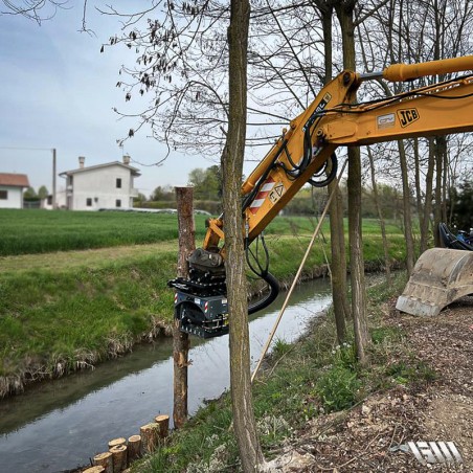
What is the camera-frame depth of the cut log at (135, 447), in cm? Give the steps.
Opposite edges: (133, 435), (134, 460)
True size across the view ≈ 28.9 cm
Size in pixels = √((134 - 133)² + (460 - 435)²) = 25 px
Focal length ≈ 520 px
Distance = focal length · true size / size in pixels = 520 · 28.9 / 25 = 601.1 cm
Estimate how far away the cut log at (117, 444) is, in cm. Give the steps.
Opposite edges: (107, 445), (125, 439)
True size across the view ≈ 21.6 cm
Size in pixels = √((125 - 107)² + (445 - 439)²) = 19 px
Distance = focal length · true size / size in pixels = 520 · 21.6 / 19 = 591.2 cm
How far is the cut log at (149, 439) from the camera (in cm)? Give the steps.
Opposite edges: (149, 422), (149, 452)
True size across the view ≈ 34.4 cm
Size in pixels = 452 - 422 = 30 px
Distance = focal length · true size / size in pixels = 520 · 34.4 / 30 = 596.3 cm
